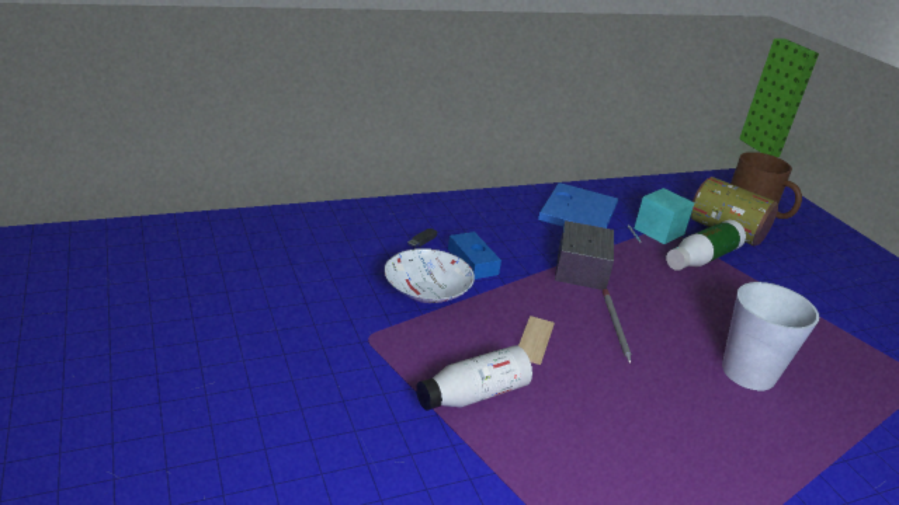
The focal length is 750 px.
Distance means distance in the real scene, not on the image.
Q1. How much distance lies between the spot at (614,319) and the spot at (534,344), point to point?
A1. 0.122 m

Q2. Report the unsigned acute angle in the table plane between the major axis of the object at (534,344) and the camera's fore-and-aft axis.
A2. 13°

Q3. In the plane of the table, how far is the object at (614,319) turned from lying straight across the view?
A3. 89°

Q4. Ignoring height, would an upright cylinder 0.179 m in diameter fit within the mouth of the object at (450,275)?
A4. no

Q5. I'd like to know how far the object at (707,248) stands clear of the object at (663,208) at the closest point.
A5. 0.032 m

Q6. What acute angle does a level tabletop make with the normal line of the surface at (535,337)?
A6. 90°

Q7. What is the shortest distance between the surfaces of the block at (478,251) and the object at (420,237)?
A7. 0.031 m

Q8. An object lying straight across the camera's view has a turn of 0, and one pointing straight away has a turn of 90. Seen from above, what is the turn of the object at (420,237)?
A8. 54°

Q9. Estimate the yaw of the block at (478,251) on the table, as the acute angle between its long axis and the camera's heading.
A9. 30°

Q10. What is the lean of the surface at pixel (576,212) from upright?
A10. 90°

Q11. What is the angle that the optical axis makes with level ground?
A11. 32°

